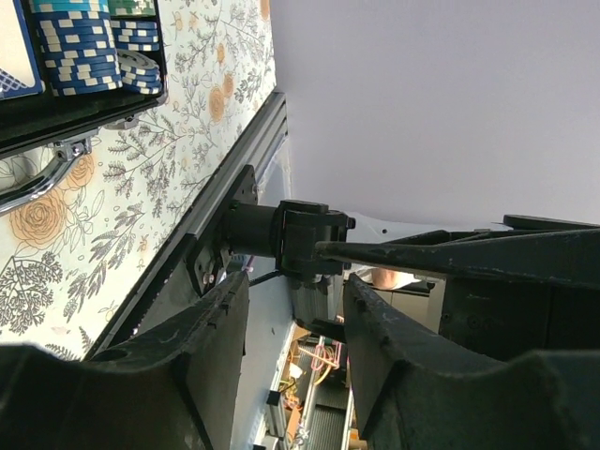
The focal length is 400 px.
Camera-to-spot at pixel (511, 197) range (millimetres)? About 729 mm.
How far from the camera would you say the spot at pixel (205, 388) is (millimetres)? The camera is 79 mm from the spot at pixel (205, 388).
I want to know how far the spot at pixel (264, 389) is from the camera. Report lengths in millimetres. Estimated at 789 mm.
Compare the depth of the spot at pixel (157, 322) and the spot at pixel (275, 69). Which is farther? The spot at pixel (275, 69) sits farther back.
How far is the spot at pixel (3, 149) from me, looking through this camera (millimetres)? Its depth is about 170 mm.
